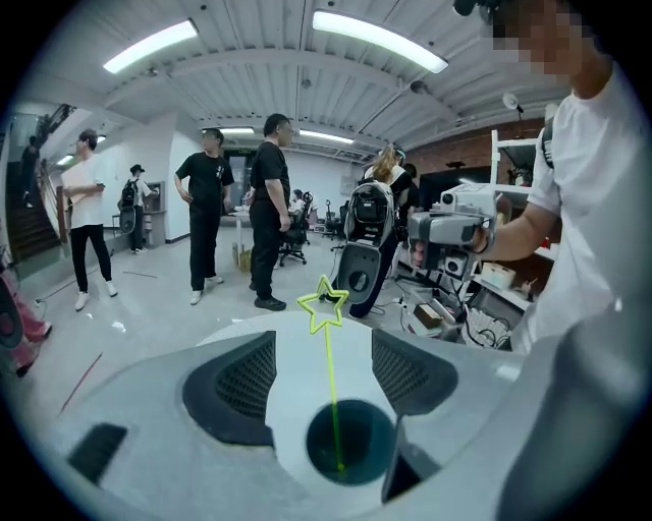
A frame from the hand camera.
Give me the range from the camera to the spot at <413, 281>. Roughly is fine.
Roughly 7 ft
Compute the depth of the spot at <463, 330> in camera coordinates. Roughly is fine.
Roughly 3 ft
How much farther off is the spot at <434, 148> than the spot at <459, 273>? Roughly is fine.
Roughly 7 ft
How far does the spot at <200, 258> lie from the point of view of this shot? Roughly is fine.
Roughly 4 ft
Camera-to-spot at <288, 303> range? Roughly is fine.
Roughly 5 ft
How far is the spot at <293, 303> from me, looking through this camera? Roughly is fine.
Roughly 5 ft
